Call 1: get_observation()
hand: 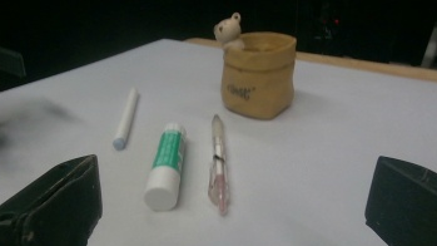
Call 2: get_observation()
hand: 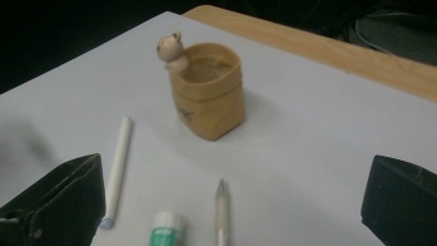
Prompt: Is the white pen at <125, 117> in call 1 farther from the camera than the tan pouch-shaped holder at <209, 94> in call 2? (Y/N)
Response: Y.

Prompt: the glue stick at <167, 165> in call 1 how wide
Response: 23 mm.

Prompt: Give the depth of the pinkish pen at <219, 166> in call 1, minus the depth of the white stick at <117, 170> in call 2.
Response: -38 mm.

